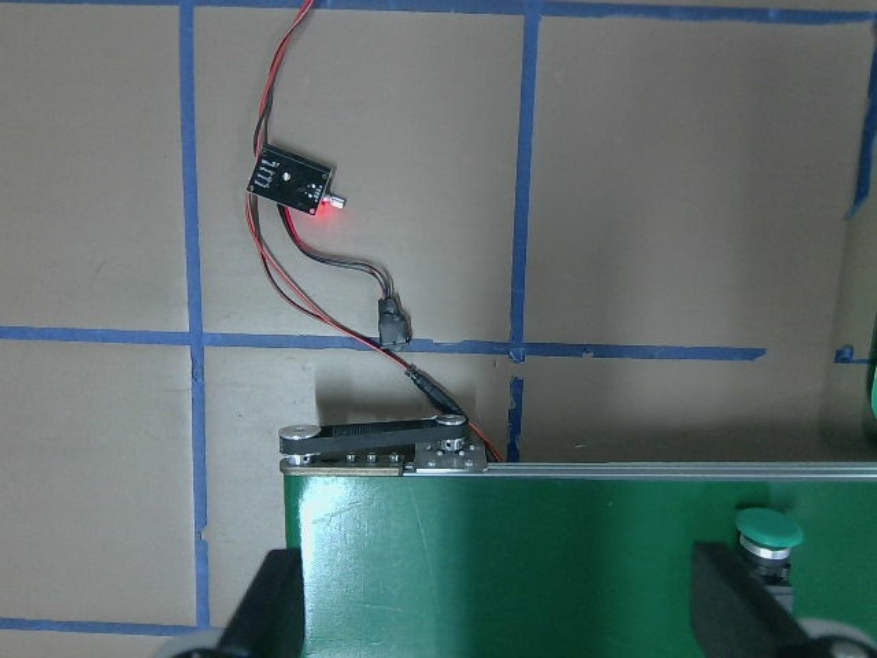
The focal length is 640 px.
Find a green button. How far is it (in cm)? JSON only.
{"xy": [765, 527], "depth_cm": 41.6}
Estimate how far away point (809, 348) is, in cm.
47.6
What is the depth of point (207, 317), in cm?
47.7
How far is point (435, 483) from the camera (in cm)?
41.8
